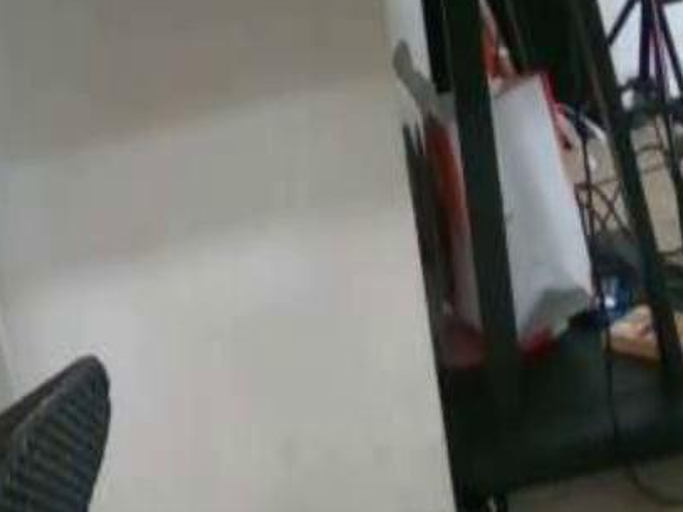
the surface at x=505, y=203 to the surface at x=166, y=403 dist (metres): 0.478
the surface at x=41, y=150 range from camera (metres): 0.871
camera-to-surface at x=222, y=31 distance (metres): 0.844
